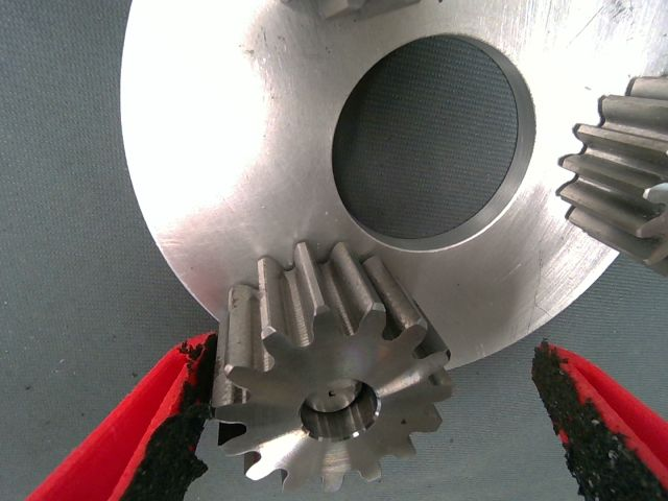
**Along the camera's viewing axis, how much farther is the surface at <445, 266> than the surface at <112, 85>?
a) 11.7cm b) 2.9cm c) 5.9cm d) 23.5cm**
b

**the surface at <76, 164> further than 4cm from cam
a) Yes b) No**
a

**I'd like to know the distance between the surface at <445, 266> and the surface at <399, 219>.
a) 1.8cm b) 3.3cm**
a

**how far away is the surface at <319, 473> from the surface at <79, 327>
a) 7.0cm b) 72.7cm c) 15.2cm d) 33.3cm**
a

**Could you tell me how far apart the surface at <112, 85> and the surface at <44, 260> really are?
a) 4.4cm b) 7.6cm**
a

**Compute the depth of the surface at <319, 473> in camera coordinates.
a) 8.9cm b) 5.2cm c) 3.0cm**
a

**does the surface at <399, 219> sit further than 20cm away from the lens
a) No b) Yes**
a

